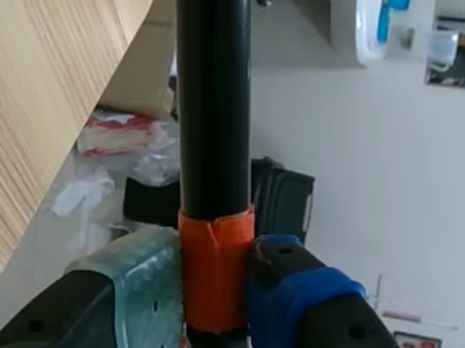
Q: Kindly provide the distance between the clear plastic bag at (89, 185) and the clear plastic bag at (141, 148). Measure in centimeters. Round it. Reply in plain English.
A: Going straight from the clear plastic bag at (89, 185) to the clear plastic bag at (141, 148) covers 22 centimetres.
